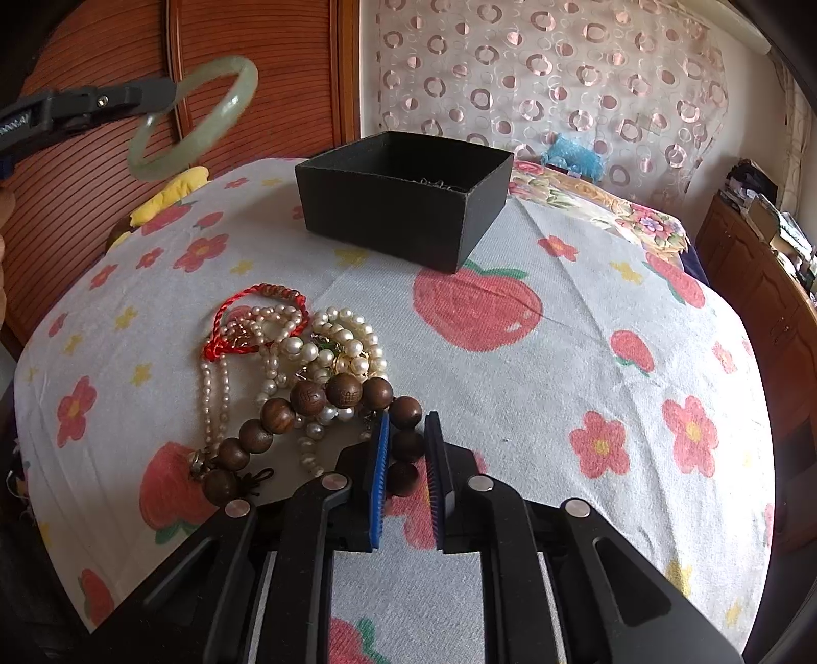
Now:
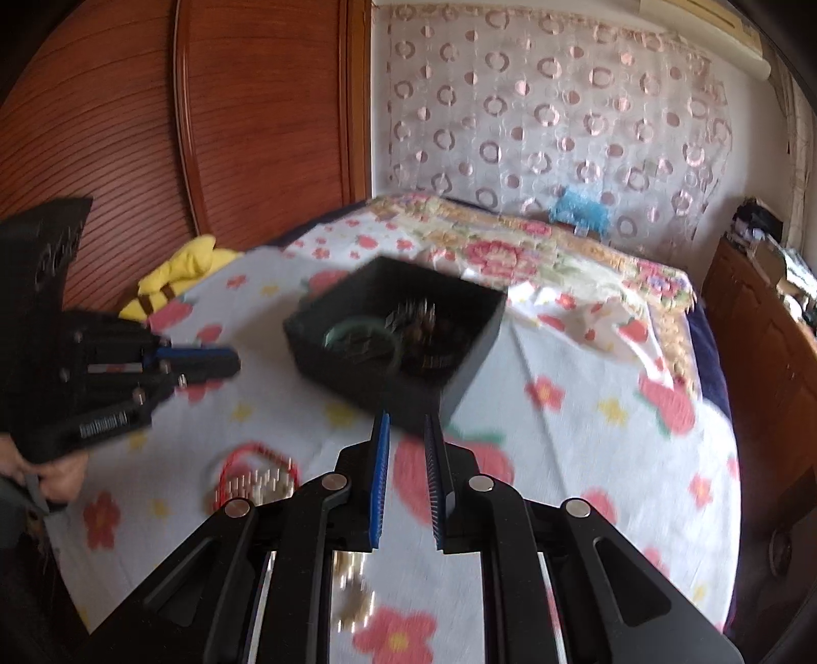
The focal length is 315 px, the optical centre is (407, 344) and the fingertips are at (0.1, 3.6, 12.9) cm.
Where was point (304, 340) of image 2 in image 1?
[315, 171]
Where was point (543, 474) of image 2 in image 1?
[570, 306]
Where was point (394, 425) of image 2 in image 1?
[410, 261]
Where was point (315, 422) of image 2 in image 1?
[325, 264]
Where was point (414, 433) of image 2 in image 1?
[432, 268]
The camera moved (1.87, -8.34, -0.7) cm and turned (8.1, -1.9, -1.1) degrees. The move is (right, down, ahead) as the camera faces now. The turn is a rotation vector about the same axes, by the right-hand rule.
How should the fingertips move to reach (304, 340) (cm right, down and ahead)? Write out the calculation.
Match in image 1: (315, 171)
Lens distortion: too large to triangulate
Depth by eye ≈ 20.5 cm
Right of the camera ≈ -7.0 cm
Down from the camera ≈ -0.2 cm
From the fingertips = (right, down, depth) − fingertips = (-7.0, -0.2, 20.5) − (0.1, 3.6, 12.9) = (-7.1, -3.8, 7.6) cm
Between the fingers? no
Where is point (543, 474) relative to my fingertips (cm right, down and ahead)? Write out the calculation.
Match in image 1: (570, 306)
Lens distortion: too large to triangulate
Depth by eye ≈ 18.4 cm
Right of the camera ≈ 9.1 cm
Down from the camera ≈ 8.7 cm
From the fingertips = (right, down, depth) − fingertips = (9.1, 8.7, 18.4) − (0.1, 3.6, 12.9) = (9.0, 5.1, 5.5) cm
Between the fingers? no
